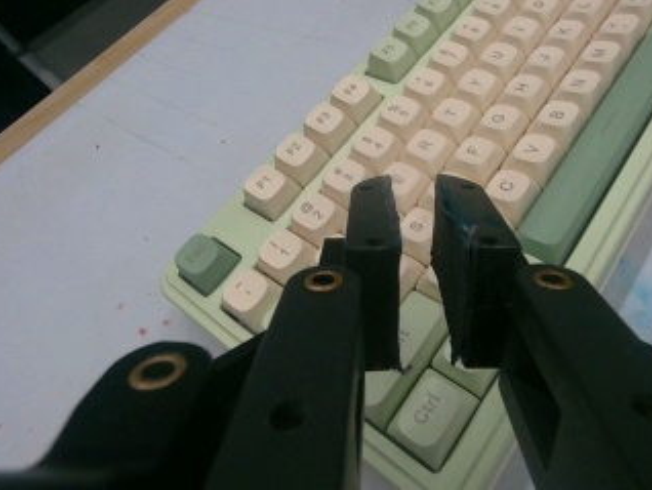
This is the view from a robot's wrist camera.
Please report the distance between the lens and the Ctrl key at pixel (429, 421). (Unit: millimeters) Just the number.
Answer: 121
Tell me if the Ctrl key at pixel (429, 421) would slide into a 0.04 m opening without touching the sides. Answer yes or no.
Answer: yes
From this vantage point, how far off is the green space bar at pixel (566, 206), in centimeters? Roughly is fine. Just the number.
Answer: 15
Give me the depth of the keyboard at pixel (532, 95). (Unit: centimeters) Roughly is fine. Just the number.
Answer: 17
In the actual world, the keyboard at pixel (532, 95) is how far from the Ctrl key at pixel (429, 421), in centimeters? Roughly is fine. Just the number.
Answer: 13
